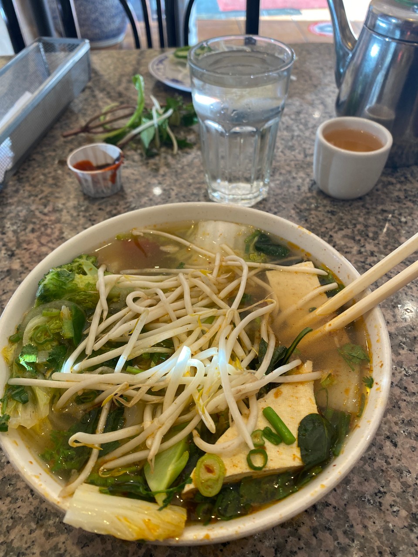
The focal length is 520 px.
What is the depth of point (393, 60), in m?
0.396
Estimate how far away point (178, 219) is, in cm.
37.3
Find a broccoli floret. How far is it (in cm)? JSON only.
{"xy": [71, 283], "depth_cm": 33.1}
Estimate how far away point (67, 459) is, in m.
0.274
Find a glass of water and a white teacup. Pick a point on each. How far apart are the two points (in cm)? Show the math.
Glass of water: pixel (240, 112), depth ≈ 39.4 cm
White teacup: pixel (350, 156), depth ≈ 40.3 cm
Gap in the image plane ≈ 9.2 cm
Depth gap = 40.3 − 39.4 = 0.9 cm
Total distance = √(gap in the image plane² + depth gap²) = √(9.2² + 0.9²) = 9.2 cm
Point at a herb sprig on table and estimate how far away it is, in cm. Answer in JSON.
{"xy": [141, 123], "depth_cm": 51.9}
